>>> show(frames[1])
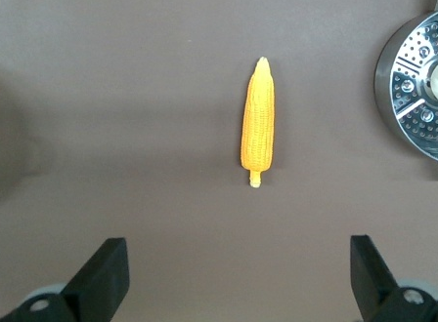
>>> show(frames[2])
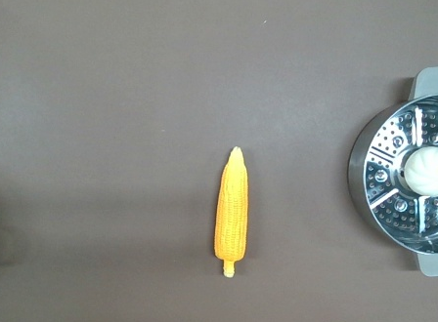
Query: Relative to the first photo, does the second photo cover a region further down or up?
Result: up
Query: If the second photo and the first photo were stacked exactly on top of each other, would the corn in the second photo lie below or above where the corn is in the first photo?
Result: below
